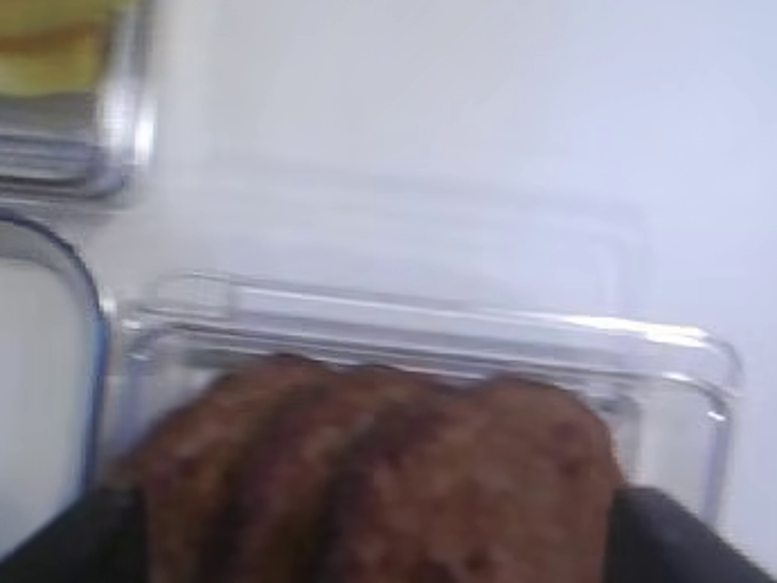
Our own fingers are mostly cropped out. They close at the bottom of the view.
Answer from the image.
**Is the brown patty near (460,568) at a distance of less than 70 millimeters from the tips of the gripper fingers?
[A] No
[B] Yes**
A

